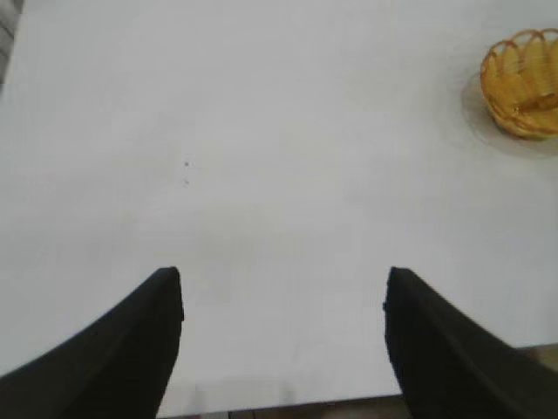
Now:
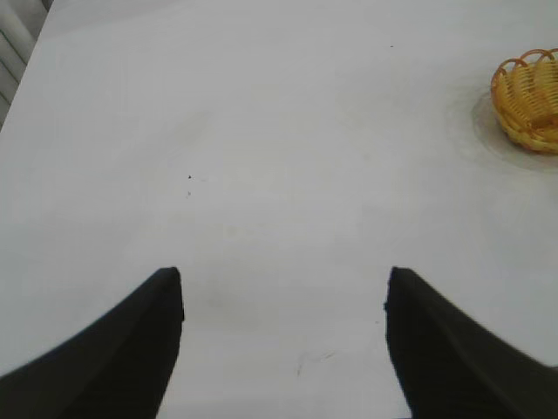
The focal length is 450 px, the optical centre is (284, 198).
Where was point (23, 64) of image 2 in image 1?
[10, 36]
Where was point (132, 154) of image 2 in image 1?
[126, 141]
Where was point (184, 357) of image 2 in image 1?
[185, 343]
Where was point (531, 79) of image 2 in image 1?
[521, 61]
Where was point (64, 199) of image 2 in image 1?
[61, 189]
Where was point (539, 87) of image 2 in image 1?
[528, 69]
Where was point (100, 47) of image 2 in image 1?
[87, 24]
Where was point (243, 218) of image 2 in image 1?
[237, 207]
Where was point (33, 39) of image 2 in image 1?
[16, 10]
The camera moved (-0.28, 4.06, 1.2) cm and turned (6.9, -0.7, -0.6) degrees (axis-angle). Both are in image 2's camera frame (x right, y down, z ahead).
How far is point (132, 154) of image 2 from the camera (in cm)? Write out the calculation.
Same point in image 1: (126, 141)
Lens distortion: small
Without the rotation = (126, 141) rotated by (-6.9, 0.7, 0.6) degrees = (134, 194)
Disparity in y = 194 − 154 = 40 px
Pixels from centre = 194 − 198 = -4 px
Depth = (focal length × move down − pixels from centre × move ahead) / disparity = (450 × 4.06 − (-4) × 1.2) / 40 = (1827 − (-4.8)) / 40 = 1831.8 / 40 = 45.8 cm
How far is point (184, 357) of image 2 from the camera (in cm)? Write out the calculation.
Same point in image 1: (185, 343)
Lens distortion: small
Without the rotation = (185, 343) rotated by (-6.9, 0.7, 0.6) degrees = (184, 404)
Disparity in y = 404 − 357 = 47 px
Pixels from centre = 404 − 198 = 206 px
Depth = (focal length × move down − pixels from centre × move ahead) / disparity = (450 × 4.06 − 206 × 1.2) / 47 = (1827 − 247.2) / 47 = 1579.8 / 47 = 33.6 cm
